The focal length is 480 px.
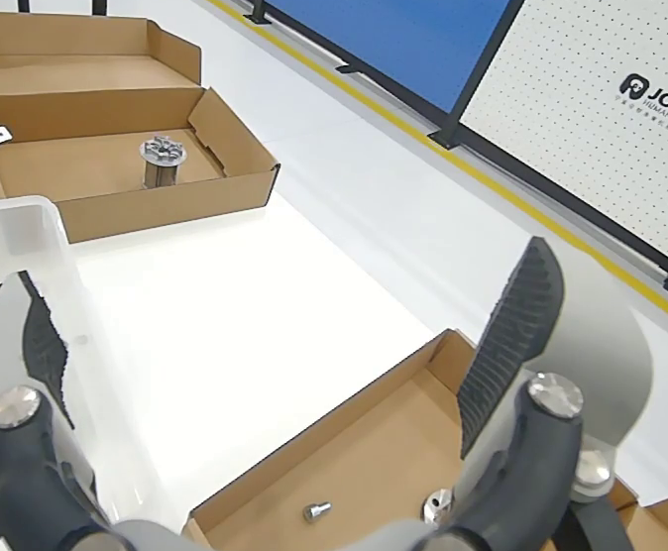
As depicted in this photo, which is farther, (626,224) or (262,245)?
(626,224)

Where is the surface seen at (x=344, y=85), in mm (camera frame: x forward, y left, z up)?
(2110, -48, 849)

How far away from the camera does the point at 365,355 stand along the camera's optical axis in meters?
0.497

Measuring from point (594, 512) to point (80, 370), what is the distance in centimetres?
40.3

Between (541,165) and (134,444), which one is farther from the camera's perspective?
(541,165)

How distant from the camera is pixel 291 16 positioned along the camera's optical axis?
2193 millimetres

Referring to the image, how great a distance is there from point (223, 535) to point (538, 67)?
5.919 feet

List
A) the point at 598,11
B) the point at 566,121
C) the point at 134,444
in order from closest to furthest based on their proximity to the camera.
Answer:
1. the point at 134,444
2. the point at 598,11
3. the point at 566,121

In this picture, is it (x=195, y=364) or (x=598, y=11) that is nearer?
(x=195, y=364)

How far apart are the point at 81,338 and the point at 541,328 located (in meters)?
0.410

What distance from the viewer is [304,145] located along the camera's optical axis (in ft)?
5.531

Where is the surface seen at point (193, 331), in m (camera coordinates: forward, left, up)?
(0.452, 0.132, -0.055)

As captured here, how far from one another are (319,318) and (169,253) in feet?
0.569

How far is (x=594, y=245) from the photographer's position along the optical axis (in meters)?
1.732

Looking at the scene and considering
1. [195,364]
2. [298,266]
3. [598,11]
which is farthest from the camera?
[598,11]

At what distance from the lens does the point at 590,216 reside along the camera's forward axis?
178.3cm

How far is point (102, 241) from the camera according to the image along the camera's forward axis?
48.6 cm

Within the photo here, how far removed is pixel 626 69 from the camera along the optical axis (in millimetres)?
1504

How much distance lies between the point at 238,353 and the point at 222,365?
0.020m

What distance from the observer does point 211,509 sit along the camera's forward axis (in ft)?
1.089

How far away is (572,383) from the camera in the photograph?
0.085 meters

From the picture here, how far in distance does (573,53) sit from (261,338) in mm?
1639

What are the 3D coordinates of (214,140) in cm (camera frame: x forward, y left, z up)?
(66.3, 17.2, 18.9)
